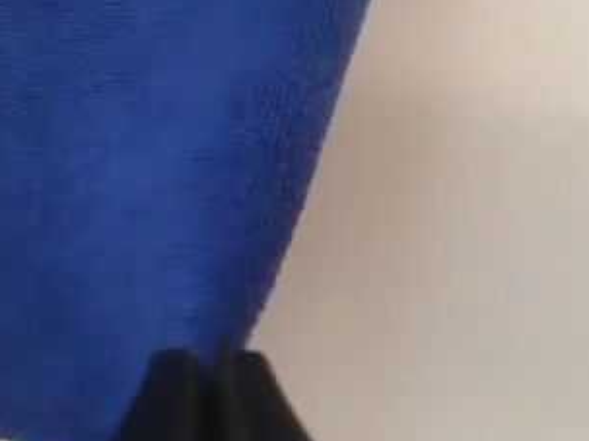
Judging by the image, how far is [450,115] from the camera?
0.196 metres

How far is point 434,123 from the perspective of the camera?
0.643ft

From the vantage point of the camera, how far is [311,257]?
0.627ft

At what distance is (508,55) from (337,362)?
7.1cm

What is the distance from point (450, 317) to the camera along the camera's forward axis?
0.631 ft

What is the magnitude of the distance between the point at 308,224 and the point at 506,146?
0.043m

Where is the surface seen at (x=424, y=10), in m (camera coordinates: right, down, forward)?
(0.027, -0.043, 0.198)

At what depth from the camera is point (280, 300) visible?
0.622 ft

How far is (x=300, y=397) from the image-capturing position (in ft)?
0.617

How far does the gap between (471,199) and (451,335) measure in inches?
1.07

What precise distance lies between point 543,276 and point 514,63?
0.142 feet

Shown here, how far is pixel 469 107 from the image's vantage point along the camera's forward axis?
0.197 meters

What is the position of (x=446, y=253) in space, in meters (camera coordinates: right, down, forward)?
(0.030, 0.006, 0.194)

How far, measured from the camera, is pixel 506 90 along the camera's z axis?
19.8 cm

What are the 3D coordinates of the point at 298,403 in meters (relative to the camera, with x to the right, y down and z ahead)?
(0.001, 0.035, 0.188)

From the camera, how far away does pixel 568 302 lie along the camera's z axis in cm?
19.5

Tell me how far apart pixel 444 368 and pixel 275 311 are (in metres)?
0.034
